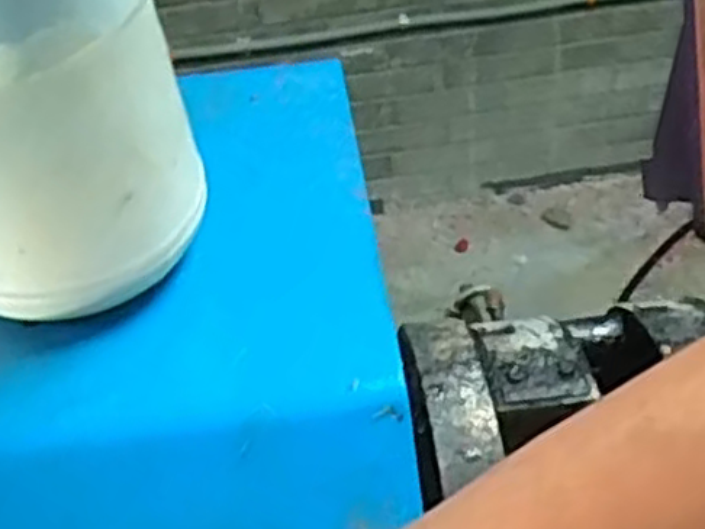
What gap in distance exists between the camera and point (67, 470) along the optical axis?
0.44 meters

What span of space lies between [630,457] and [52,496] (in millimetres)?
266

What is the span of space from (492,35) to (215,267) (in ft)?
5.38

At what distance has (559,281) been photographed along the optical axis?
2.15 meters

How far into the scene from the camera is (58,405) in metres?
0.46

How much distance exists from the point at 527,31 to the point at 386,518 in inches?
68.60

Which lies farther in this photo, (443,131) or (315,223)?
(443,131)

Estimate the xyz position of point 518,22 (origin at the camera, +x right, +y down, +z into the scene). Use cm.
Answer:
(34.8, -50.7, 203.3)

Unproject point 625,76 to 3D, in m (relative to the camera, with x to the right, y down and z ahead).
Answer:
(0.594, -0.410, 2.111)

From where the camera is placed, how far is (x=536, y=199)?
231.9 cm

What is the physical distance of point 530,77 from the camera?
6.947 ft

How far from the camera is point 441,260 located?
214.1cm

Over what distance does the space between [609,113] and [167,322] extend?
6.080 feet

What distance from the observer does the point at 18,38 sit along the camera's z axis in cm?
52.5

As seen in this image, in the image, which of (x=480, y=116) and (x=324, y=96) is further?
(x=480, y=116)

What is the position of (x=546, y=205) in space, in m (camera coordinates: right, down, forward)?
(0.460, -0.142, 2.325)

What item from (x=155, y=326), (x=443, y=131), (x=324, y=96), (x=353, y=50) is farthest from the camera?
(x=443, y=131)

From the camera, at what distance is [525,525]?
291 mm

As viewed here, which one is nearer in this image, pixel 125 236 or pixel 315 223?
pixel 125 236

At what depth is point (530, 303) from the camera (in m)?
2.08

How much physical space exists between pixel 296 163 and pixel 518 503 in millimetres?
317

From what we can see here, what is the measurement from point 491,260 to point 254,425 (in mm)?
1725

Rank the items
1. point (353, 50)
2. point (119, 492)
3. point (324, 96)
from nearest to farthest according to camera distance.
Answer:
1. point (119, 492)
2. point (324, 96)
3. point (353, 50)
